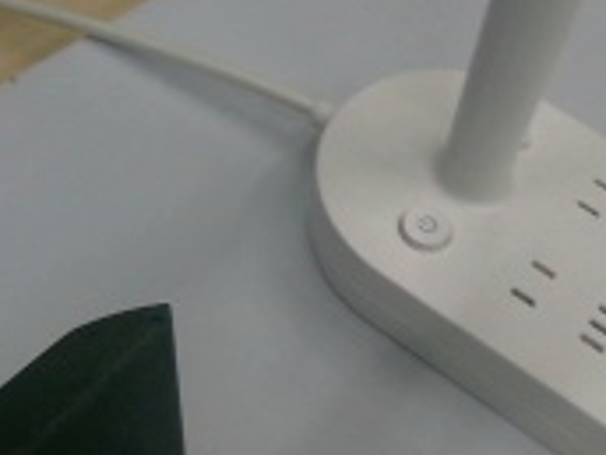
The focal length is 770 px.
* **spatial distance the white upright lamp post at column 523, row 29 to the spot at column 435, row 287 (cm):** 7.6
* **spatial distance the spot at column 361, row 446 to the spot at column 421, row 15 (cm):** 19.6
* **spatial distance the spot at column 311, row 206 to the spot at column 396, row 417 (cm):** 7.2
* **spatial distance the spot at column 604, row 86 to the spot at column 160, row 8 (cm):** 18.6
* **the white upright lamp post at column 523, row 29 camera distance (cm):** 18.6
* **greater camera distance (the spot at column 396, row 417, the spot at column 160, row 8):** spot at column 160, row 8
